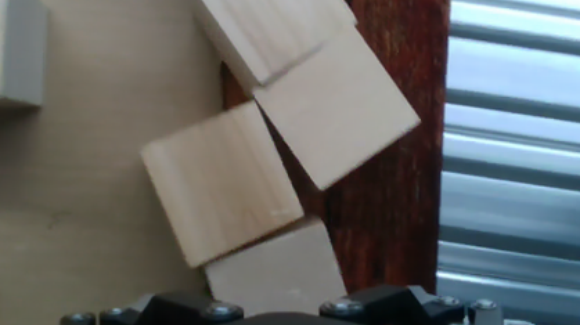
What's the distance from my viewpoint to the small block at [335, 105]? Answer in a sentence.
Seen from the camera, the small block at [335, 105] lies at a depth of 30.0 cm.
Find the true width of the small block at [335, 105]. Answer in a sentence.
A gripper closing on the small block at [335, 105] needs an opening of about 5.9 cm.
